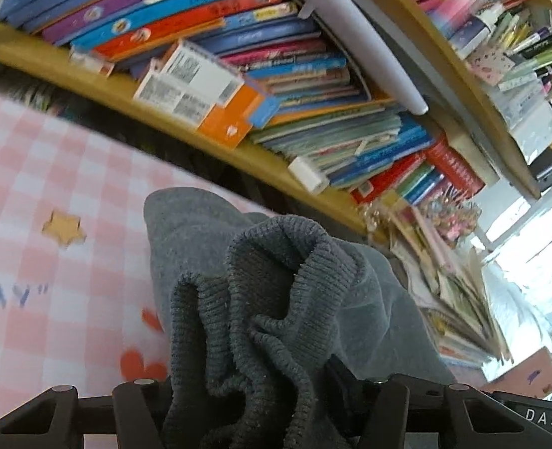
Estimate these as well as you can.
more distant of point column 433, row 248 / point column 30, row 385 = Point column 433, row 248.
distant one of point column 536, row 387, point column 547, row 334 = Point column 547, row 334.
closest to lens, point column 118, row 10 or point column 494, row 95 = Point column 118, row 10.
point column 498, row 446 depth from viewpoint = 6 centimeters.
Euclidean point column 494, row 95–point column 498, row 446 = 53 centimeters.
